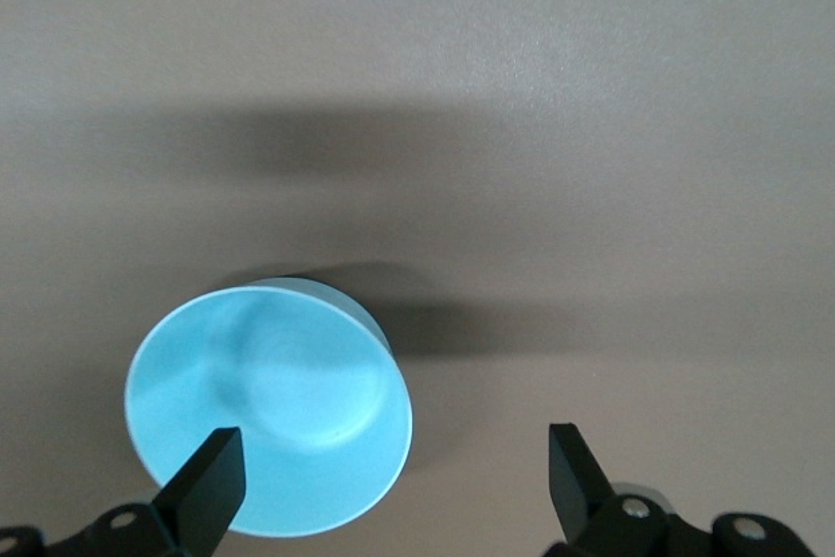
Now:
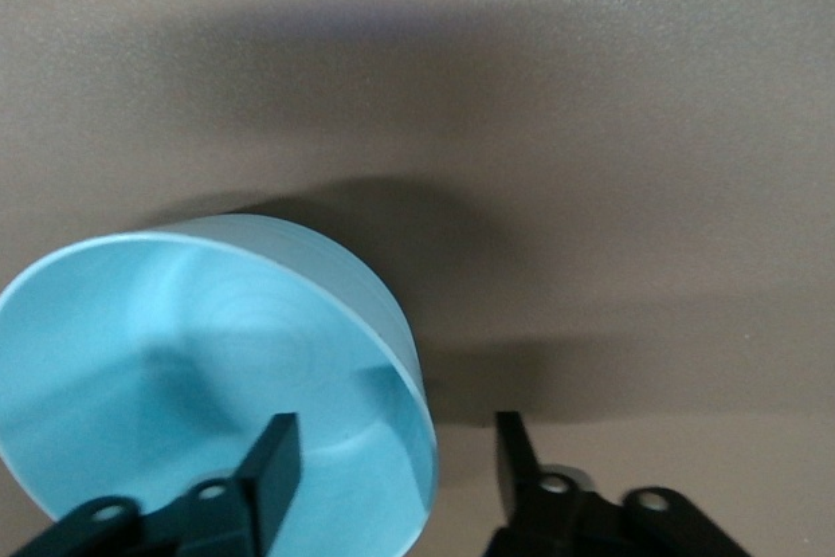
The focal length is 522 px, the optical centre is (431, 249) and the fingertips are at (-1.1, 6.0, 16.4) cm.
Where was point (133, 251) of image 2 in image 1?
[218, 302]
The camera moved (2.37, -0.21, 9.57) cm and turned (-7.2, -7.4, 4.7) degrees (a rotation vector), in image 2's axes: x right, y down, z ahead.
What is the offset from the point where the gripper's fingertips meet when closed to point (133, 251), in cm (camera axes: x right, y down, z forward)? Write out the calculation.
Match in image 1: (218, 302)
Lens distortion: small
Corrected for the turn = (218, 302) rotated by (7.2, 7.4, -4.7) degrees = (296, 249)
Parallax in x = 296 - 133 = 163 px
Pixels from centre = 296 - 431 = -135 px
Depth = (focal length · move right - pixels from centre · move ahead) / parallax = (522 · 2.37 - (-135) · 9.57) / 163 = (1237.14 - (-1291.95)) / 163 = 2529.09 / 163 = 15.5 cm
Right of the camera ≈ -9.0 cm
Down from the camera ≈ 0.1 cm
From the fingertips = (right, down, depth) - fingertips = (-9.0, 0.1, 15.5) - (-1.1, 6.0, 16.4) = (-7.9, -5.9, -0.9) cm
If I closed now, would that point be between the fingertips? no
